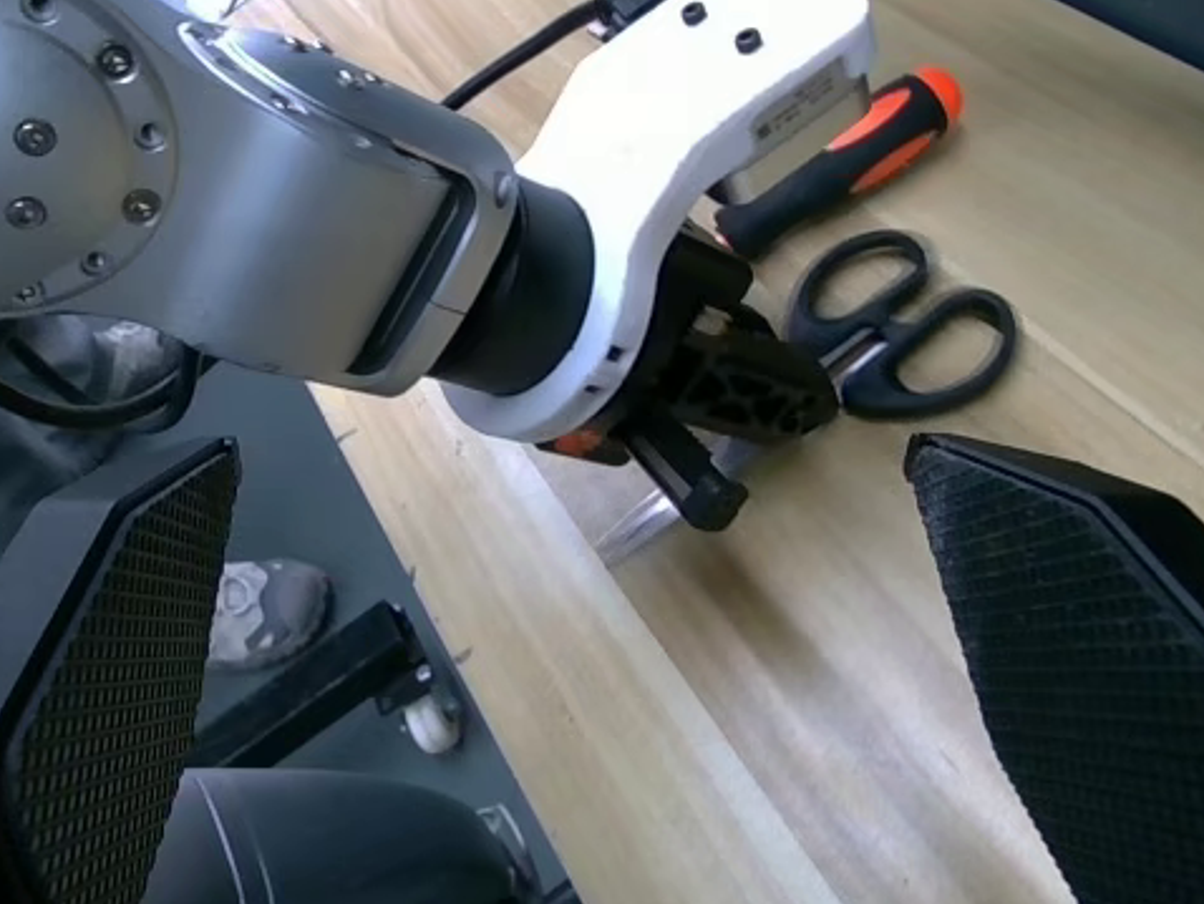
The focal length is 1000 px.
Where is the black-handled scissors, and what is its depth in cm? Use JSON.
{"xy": [865, 343], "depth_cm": 29.5}
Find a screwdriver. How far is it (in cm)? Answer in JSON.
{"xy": [915, 109], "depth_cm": 31.4}
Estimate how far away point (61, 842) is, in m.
0.063
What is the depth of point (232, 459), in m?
0.102
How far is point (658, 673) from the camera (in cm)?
27.7
